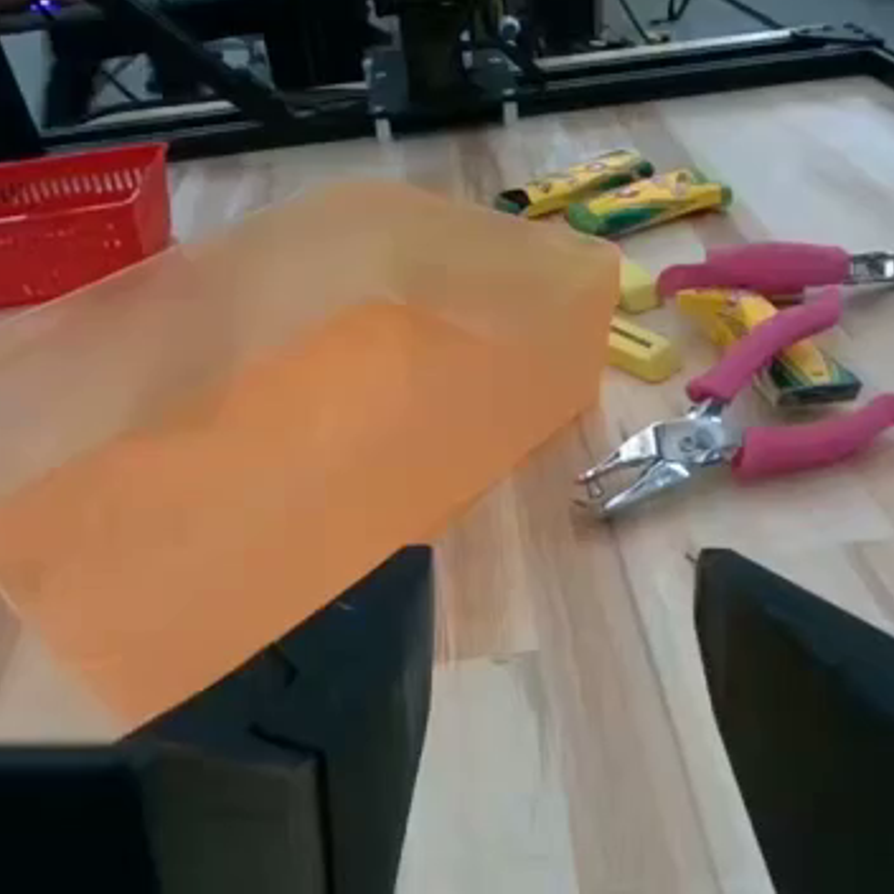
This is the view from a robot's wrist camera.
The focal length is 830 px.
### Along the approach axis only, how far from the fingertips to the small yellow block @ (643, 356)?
268 millimetres

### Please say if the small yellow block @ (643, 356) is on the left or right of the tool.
right

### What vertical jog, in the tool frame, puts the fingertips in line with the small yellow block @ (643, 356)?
down: 41 millimetres

